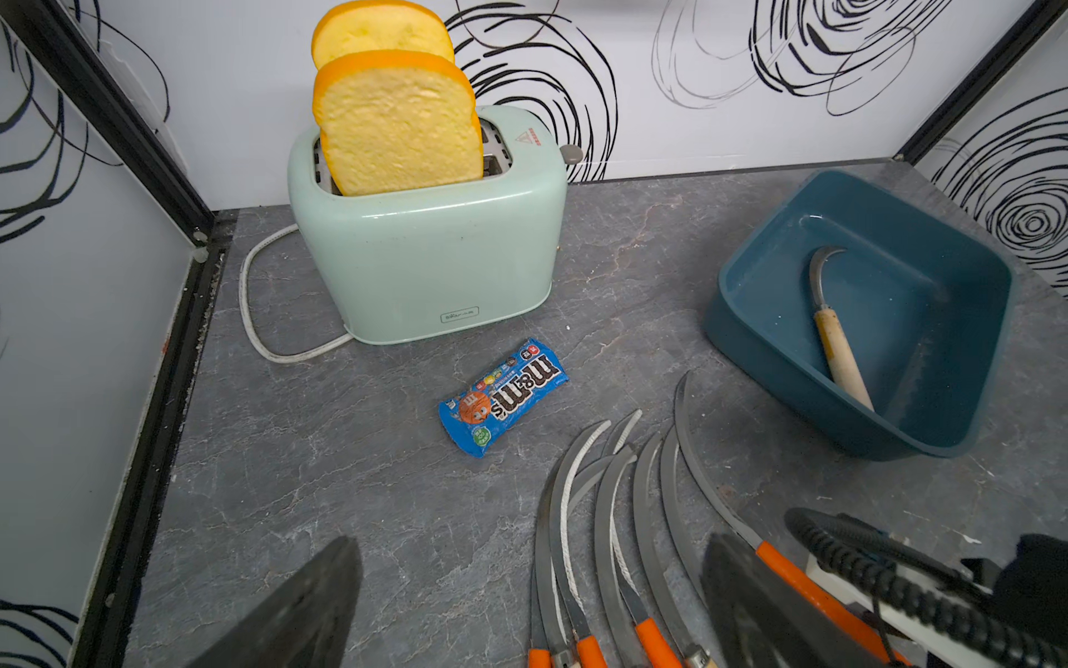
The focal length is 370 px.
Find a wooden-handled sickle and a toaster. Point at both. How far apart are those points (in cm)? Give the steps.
Wooden-handled sickle: pixel (836, 346), depth ≈ 41.5 cm
Toaster: pixel (435, 260), depth ≈ 30.7 cm
Gap across the image ≈ 42.3 cm
Depth gap = 41.5 - 30.7 = 10.8 cm
Total distance = √(gap across the image² + depth gap²) = √(42.3² + 10.8²) = 43.7 cm
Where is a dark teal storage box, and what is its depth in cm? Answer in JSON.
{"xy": [918, 288], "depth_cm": 50.1}
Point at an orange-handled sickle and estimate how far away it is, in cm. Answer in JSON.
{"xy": [654, 636], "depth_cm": 27.8}
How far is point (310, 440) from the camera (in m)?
0.337
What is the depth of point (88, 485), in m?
0.319
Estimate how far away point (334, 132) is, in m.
0.234
